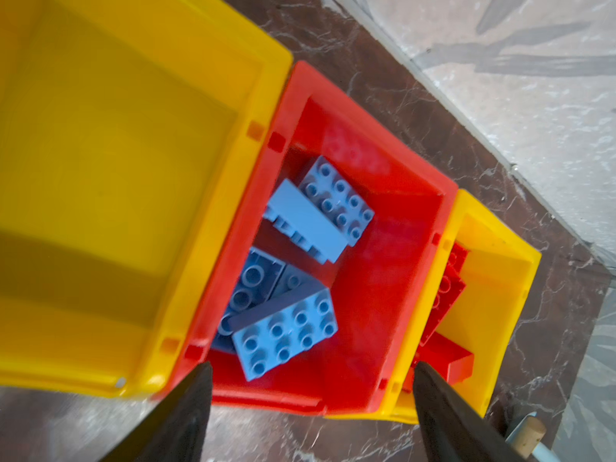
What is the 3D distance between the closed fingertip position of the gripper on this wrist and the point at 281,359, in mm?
72

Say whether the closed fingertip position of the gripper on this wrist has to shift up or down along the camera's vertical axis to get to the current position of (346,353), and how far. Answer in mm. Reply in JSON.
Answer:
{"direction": "down", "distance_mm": 31}

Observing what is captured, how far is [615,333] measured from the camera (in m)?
0.490

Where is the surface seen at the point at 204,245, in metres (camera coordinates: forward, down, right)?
(0.105, 0.005, -0.042)

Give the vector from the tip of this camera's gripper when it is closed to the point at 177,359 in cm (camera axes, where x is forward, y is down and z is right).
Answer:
(1.2, -0.2, -5.4)

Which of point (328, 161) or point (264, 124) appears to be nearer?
point (264, 124)

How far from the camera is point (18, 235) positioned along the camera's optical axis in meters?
0.138

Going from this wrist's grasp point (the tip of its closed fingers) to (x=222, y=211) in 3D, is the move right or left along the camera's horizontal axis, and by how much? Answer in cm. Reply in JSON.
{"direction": "left", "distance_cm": 3.5}

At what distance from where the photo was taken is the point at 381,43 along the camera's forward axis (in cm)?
21.4

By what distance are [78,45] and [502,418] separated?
59.3cm

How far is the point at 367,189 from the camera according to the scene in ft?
0.706

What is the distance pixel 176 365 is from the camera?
0.348 ft

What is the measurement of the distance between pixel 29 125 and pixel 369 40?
0.225 meters

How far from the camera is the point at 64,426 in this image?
16.1 cm

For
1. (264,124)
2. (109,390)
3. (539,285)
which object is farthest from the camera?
(539,285)

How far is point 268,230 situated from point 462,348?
7.53 inches

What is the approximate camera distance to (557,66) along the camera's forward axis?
0.201 metres

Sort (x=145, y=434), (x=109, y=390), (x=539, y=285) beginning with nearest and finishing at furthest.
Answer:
(x=145, y=434) → (x=109, y=390) → (x=539, y=285)

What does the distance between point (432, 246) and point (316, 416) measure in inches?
7.29

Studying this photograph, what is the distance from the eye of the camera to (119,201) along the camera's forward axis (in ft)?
0.505

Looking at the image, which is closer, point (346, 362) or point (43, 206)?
point (43, 206)

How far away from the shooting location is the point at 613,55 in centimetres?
18.0

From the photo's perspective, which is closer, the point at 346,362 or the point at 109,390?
the point at 109,390

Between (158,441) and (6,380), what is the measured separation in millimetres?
111

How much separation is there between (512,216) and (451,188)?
0.233 metres

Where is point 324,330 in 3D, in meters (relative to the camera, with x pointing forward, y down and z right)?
(0.169, 0.061, 0.011)

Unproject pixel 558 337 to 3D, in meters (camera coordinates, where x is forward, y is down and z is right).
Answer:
(0.419, 0.164, 0.412)
